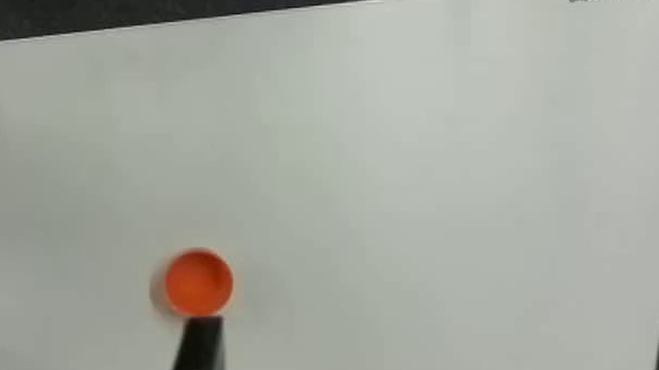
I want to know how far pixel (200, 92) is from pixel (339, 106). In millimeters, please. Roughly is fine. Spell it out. one hundred eighteen millimetres
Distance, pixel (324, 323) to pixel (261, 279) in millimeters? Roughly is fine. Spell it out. seventy-one millimetres
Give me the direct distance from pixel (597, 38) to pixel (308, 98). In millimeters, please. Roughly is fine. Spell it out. two hundred fifty-two millimetres
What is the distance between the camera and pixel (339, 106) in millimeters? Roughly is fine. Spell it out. six hundred eighty-nine millimetres
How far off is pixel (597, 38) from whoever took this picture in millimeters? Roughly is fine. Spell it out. seven hundred eleven millimetres
